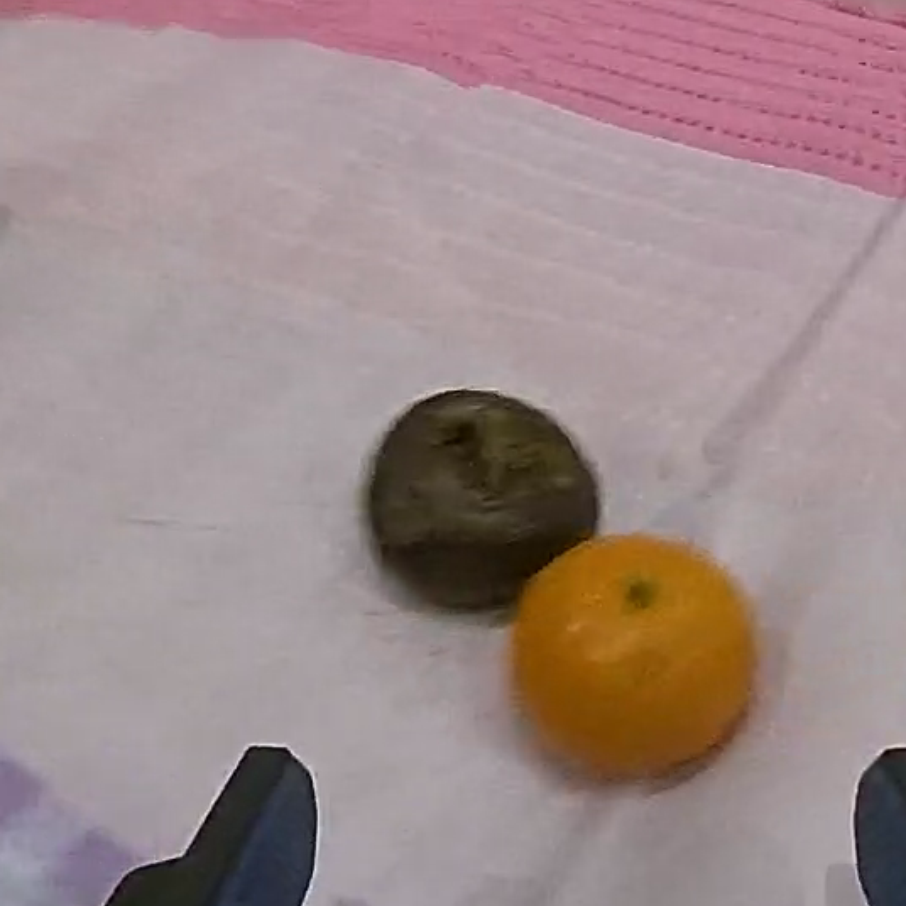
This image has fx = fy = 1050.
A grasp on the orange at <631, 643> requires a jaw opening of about 1.5 inches.
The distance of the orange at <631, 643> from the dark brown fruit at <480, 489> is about 1.7 inches.
